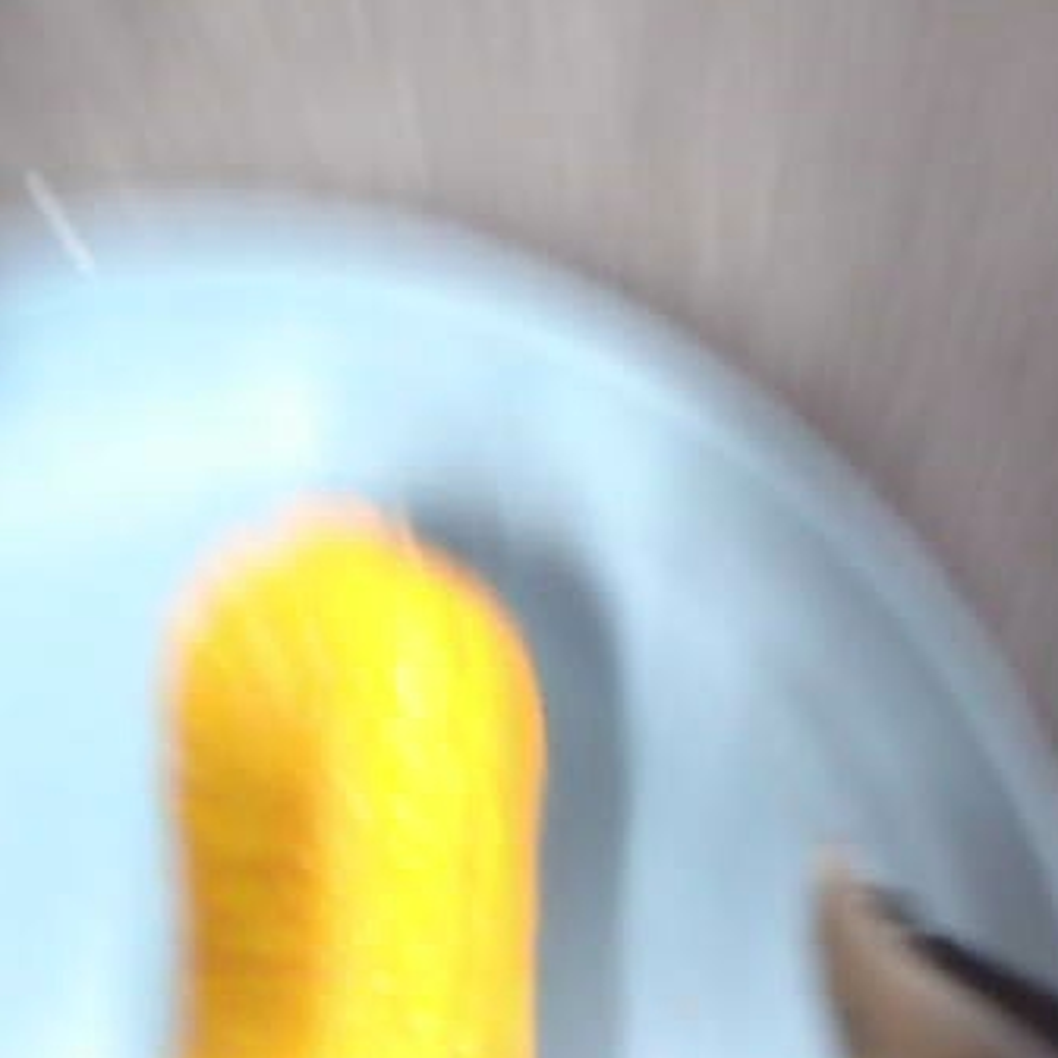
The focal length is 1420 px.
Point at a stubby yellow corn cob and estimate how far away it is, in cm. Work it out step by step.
Pixel: (357, 706)
Opposite edges: (189, 953), (529, 950)
Apparent span = √((529 − 189)² + (953 − 950)²) = 340 px
True span ≈ 3.5 cm
Depth = focal length × true span ÷ apparent span = 1420 × 3.5 ÷ 340 = 14.6 cm
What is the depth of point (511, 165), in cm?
19.2
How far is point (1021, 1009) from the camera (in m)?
0.106
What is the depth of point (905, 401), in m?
0.179
